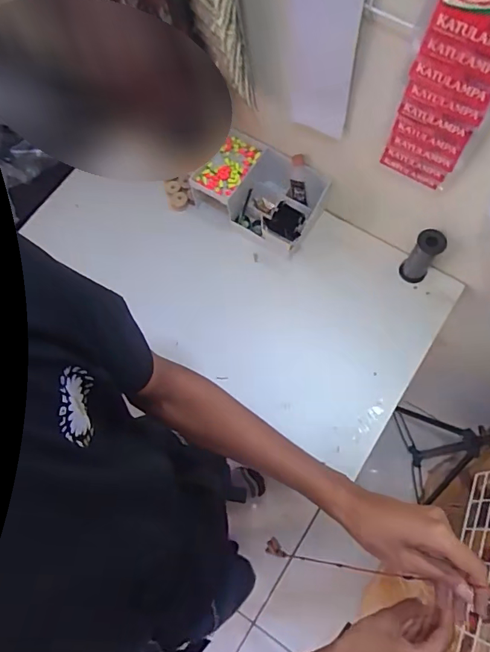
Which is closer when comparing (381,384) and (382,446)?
(381,384)

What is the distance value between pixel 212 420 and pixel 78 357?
197mm

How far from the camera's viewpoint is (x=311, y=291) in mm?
904

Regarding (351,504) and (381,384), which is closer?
(351,504)

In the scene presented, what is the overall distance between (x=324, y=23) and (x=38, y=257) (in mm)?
487

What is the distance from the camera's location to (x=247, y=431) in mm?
504

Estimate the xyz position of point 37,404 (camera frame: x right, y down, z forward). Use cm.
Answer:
(-13.3, 5.0, 30.3)

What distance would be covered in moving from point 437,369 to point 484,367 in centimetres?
10.6

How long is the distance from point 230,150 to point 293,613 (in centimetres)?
115.0

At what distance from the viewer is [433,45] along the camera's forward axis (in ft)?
1.696

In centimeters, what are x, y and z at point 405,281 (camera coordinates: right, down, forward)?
(30.7, -8.6, 89.8)

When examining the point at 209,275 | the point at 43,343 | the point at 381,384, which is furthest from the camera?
the point at 209,275

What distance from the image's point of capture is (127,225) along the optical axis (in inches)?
38.05

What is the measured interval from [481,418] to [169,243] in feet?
2.750

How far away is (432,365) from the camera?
3.638 feet

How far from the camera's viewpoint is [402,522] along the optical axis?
449mm

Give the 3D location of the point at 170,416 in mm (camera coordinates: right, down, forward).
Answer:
(-81, 99, 511)

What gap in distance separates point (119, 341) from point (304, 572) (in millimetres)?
1139

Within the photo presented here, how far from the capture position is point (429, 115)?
1.970ft

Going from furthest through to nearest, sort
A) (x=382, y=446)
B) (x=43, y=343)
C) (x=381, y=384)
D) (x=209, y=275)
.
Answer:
(x=382, y=446) > (x=209, y=275) > (x=381, y=384) > (x=43, y=343)

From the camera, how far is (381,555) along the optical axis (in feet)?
1.464

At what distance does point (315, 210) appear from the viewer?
94.6 cm

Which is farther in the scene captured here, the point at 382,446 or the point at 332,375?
the point at 382,446
